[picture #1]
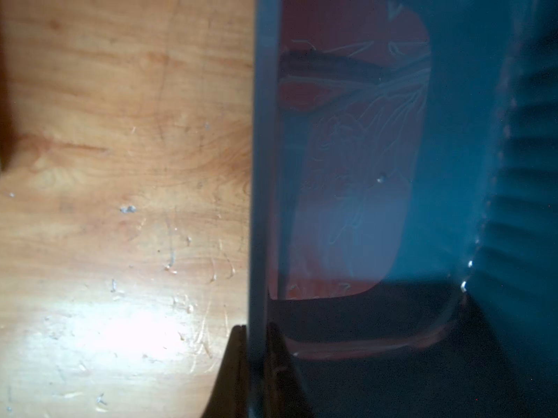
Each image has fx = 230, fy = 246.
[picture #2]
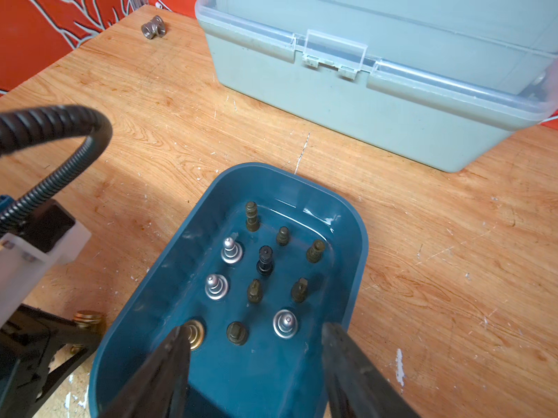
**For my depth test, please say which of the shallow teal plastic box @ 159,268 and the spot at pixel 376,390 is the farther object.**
the shallow teal plastic box @ 159,268

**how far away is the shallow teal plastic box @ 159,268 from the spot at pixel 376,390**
~19.2 cm

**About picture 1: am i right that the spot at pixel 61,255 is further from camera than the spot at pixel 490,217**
No.

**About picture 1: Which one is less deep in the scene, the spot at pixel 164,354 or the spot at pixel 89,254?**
Closer: the spot at pixel 89,254

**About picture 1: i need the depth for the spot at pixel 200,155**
Close to 12.0 cm.

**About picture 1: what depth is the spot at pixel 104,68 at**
It's about 10.1 cm away.

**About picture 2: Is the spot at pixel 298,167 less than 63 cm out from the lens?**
Yes.

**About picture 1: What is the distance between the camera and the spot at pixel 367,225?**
Looks like 14.8 cm.

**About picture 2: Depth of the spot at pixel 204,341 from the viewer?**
Around 23.3 cm.

